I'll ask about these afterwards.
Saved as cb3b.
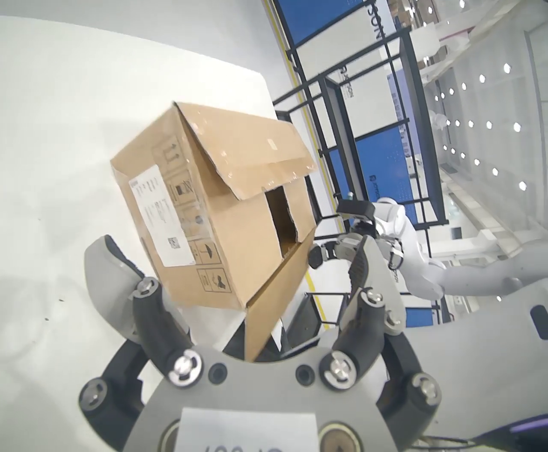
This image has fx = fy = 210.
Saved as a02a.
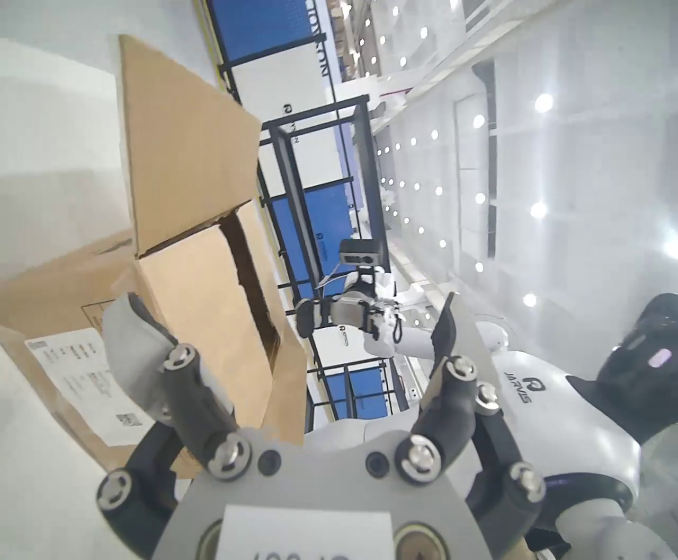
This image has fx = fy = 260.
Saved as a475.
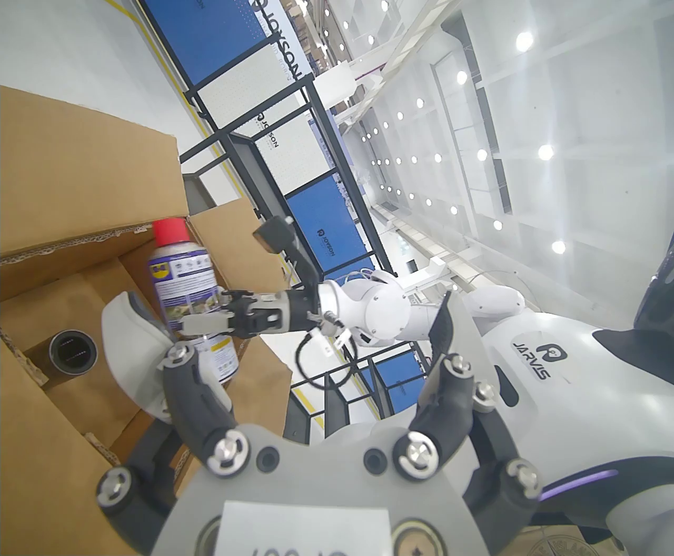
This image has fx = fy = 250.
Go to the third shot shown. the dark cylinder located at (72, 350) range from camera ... 0.26 meters
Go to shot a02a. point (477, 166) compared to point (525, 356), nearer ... point (525, 356)
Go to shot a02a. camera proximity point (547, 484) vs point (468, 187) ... point (547, 484)
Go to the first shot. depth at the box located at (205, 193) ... 0.21 meters
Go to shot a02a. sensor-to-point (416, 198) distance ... 6.98 meters
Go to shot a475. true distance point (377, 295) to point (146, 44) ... 3.33 meters
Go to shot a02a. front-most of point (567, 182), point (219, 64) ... point (219, 64)
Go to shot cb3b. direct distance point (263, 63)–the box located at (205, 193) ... 2.51 meters
